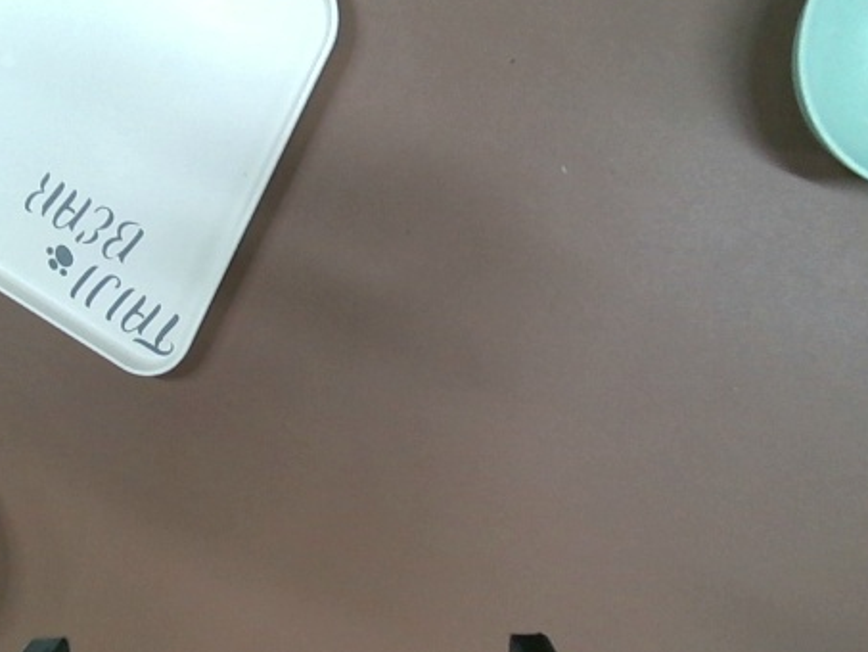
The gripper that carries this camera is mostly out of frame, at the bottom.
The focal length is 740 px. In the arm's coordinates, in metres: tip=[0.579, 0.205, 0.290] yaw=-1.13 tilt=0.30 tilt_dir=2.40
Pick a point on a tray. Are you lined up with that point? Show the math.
Tray: pixel (31, 104)
Going straight down, the gripper lands at: (455, 367)
Error right in the image ≈ -0.269 m
Error up in the image ≈ 0.160 m
Image right, in the arm's axes = (cos(yaw), sin(yaw)) = (cos(-1.13), sin(-1.13)) = (0.427, -0.904)
Image up, in the arm's axes = (-sin(yaw), cos(yaw)) = (0.904, 0.427)
Move = error right × image right + error up × image up = -0.269 × (0.427, -0.904) + 0.160 × (0.904, 0.427) = (0.030, 0.311) m
Target = tip + move = (0.579, 0.205) + (0.030, 0.311) = (0.609, 0.516) m
Distance to move = √(0.030² + 0.311²) = 0.312 m
Lined up (within 0.02 m)? 0.312 ≥ 0.02, so no
